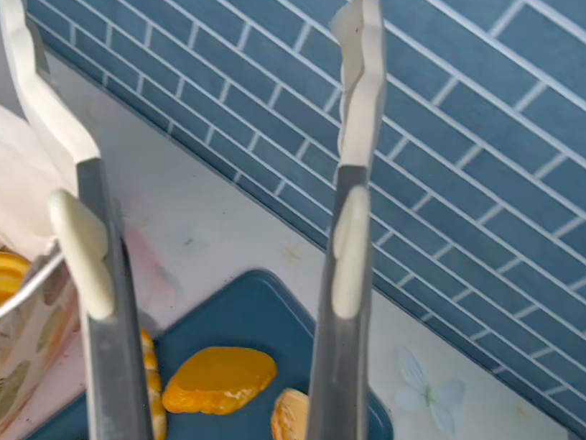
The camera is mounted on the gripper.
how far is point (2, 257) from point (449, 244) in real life 20.3 in
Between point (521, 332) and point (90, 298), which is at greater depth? point (521, 332)
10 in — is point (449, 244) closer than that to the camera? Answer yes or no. no
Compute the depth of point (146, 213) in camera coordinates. 25.3 in
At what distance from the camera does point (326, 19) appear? 20.8 in
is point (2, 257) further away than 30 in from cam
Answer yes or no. no
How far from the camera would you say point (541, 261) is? 24.0 in
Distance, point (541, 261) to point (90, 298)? 24.4 in
